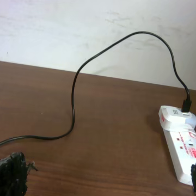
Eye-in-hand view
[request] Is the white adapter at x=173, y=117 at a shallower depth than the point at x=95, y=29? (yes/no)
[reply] yes
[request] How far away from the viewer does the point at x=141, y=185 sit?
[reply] 27.2 cm
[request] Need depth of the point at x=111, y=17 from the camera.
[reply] 52.6 cm
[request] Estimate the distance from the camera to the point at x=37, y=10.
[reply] 54.0 cm
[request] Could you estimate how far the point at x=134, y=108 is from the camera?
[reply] 46.4 cm
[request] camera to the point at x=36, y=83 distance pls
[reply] 52.5 cm
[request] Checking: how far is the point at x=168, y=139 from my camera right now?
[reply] 34.4 cm
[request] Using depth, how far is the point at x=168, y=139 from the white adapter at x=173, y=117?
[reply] 4.5 cm
